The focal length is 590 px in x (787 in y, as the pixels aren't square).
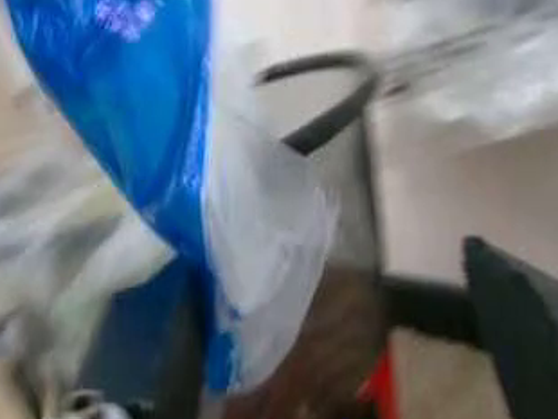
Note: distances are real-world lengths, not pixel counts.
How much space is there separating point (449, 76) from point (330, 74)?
90 mm

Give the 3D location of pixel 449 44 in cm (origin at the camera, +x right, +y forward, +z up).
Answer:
(11.3, 39.5, 8.2)

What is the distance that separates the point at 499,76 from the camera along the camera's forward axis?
385 millimetres

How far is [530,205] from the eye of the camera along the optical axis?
480 mm

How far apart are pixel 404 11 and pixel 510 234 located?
0.19 metres

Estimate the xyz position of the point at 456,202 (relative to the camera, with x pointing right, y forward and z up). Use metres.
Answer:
(0.162, 0.535, 0.005)

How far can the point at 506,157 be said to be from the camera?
0.48m

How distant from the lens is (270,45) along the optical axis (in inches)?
26.35

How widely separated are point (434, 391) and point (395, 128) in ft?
0.69

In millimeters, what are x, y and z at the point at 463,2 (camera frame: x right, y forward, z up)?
(120, 387, 100)

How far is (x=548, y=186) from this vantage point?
464 millimetres

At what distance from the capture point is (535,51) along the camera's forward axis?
0.38 meters

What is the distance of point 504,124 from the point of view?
0.38 metres

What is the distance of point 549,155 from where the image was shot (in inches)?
17.93

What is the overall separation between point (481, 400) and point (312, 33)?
319mm

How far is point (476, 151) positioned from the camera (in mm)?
505
